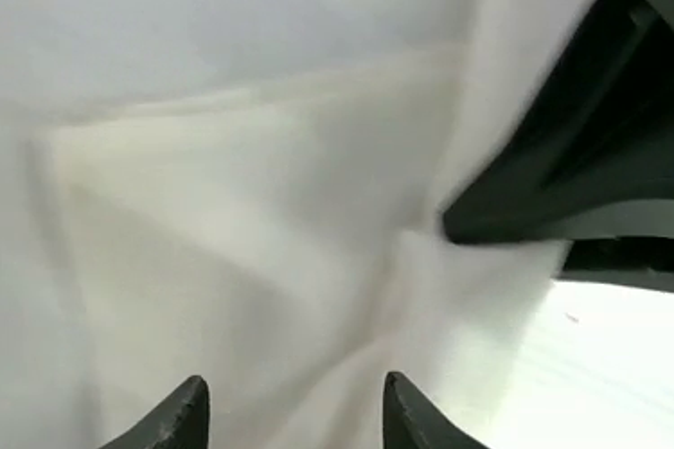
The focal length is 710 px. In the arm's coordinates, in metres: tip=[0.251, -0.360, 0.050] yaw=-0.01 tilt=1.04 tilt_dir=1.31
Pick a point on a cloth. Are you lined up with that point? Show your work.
Cloth: at (78, 140)
Where the gripper would land if it went straight down: (229, 386)
Gap right in the image: about -0.042 m
Gap up in the image: about 0.062 m
Image right, in the arm's axes = (cos(yaw), sin(yaw)) = (cos(-0.01), sin(-0.01)) = (1.000, -0.010)
Image up, in the arm's axes = (-sin(yaw), cos(yaw)) = (0.010, 1.000)
Move = gap right * image right + gap up * image up = -0.042 * (1.000, -0.010) + 0.062 * (0.010, 1.000) = (-0.041, 0.062) m
New position = tip + move = (0.251, -0.360) + (-0.041, 0.062) = (0.210, -0.298) m
Length of the move = sqrt((-0.041)^2 + 0.062^2) = 0.074 m
Lined up (within 0.02 m)? 0.074 >= 0.02, so no
